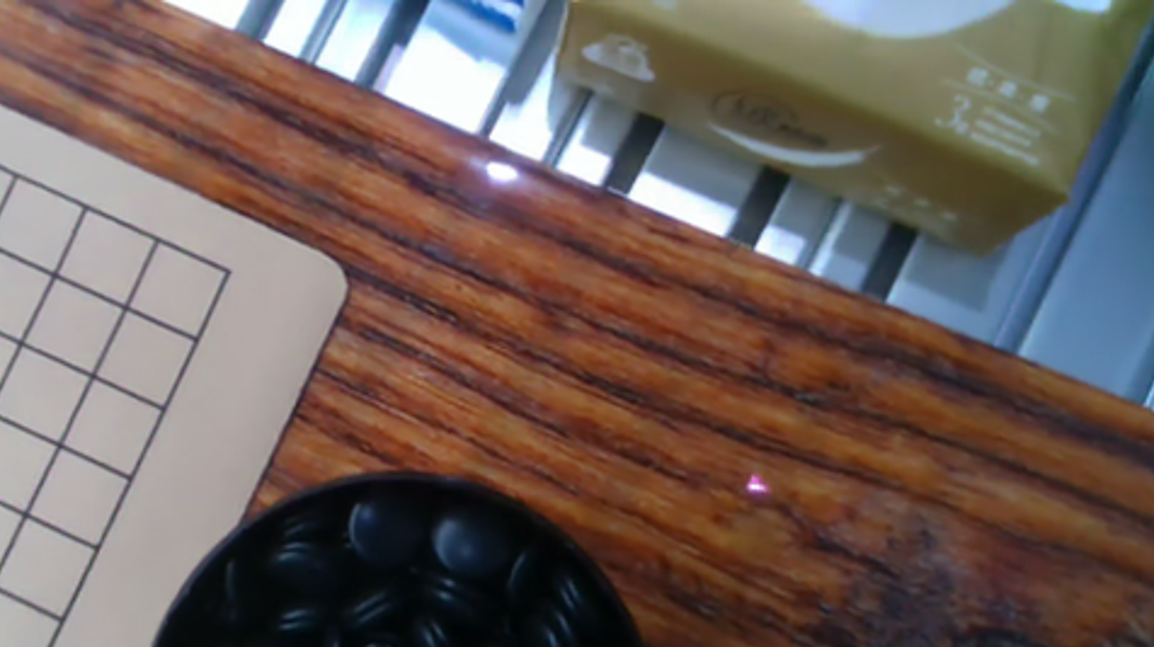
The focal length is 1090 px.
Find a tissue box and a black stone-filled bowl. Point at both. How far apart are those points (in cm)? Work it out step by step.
Tissue box: at (927, 105), depth: about 26.4 cm
Black stone-filled bowl: at (398, 602), depth: about 27.7 cm
Difference across the image: about 17.6 cm
Depth difference = 27.7 - 26.4 = 1.3 cm
Distance = sqrt(difference across the image^2 + depth difference^2) = sqrt(17.6^2 + 1.3^2) = 17.6 cm
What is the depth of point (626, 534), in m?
0.314
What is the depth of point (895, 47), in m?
0.263
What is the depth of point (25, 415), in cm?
32.5
